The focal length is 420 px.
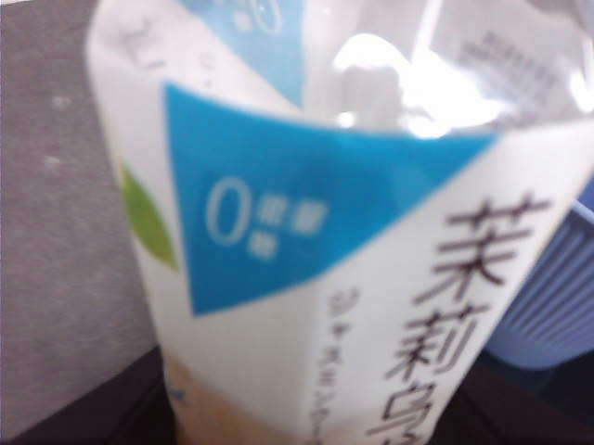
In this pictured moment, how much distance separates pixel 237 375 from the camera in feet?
0.201

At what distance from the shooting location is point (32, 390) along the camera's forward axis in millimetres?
196

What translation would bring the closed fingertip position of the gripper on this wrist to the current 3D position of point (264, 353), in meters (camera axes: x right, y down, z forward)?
(-0.006, -0.012, -0.065)

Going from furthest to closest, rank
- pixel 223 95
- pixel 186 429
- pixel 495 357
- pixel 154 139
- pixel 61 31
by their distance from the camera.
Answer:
pixel 61 31, pixel 495 357, pixel 223 95, pixel 186 429, pixel 154 139

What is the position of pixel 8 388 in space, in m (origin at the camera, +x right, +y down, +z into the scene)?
(-0.137, 0.077, 0.196)

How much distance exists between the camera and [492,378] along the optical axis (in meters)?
0.082

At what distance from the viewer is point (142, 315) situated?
0.725 ft

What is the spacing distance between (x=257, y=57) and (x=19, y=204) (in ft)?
0.747

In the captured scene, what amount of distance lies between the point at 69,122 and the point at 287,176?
1.088 ft

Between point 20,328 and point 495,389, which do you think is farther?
point 20,328

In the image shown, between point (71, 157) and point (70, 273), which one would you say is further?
point (71, 157)

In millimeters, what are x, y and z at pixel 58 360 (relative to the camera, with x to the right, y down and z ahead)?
(-119, 67, 205)

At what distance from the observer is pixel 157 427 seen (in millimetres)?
86

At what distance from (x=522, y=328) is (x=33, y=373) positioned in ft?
0.723

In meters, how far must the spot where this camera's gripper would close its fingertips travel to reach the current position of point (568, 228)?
0.082

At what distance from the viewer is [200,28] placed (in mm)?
99

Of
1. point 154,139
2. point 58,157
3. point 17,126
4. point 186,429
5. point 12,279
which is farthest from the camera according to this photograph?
point 17,126

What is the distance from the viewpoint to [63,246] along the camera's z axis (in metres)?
0.247

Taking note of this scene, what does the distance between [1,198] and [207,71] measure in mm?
241

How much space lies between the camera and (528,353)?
0.597 feet

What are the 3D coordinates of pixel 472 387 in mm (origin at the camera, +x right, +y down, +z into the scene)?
(32, 31, 80)

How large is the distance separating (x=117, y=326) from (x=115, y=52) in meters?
0.176

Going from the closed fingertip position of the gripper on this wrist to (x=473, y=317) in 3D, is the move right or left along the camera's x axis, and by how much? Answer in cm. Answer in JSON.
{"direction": "right", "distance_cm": 2.3}

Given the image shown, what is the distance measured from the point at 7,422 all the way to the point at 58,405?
0.073 feet

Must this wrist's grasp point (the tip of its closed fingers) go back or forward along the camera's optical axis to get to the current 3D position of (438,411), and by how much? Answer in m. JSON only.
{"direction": "back", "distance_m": 0.051}

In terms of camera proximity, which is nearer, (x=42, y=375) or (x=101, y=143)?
(x=42, y=375)

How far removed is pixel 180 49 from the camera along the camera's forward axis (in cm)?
9.2
